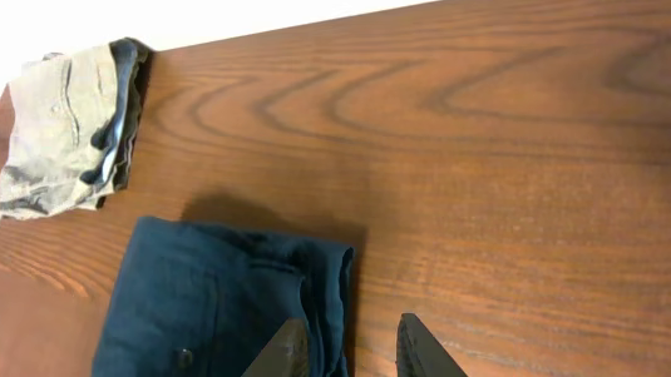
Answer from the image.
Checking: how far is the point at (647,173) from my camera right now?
257 mm
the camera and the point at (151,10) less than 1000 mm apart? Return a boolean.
true
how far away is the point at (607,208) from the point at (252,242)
273 mm
